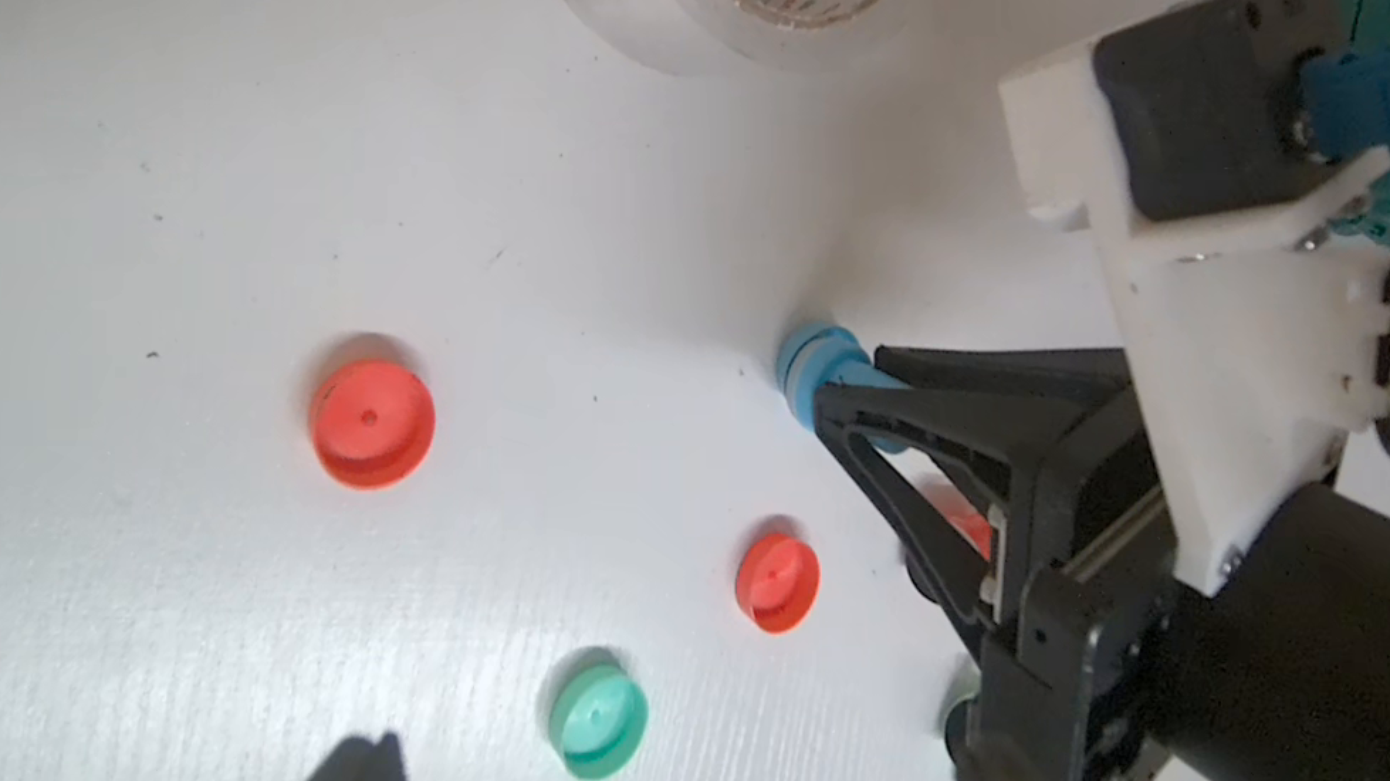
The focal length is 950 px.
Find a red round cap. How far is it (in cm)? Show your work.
Pixel: (375, 409)
Opposite edges: (371, 359), (371, 487)
Span in pixels = 487 - 359 = 128 px
Real span ~ 2.7 cm
Distance = focal length * real span / span in pixels = 950 * 2.7 / 128 = 20.0 cm
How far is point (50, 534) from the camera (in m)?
0.184
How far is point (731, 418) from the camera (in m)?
0.270
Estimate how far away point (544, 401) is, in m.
0.238
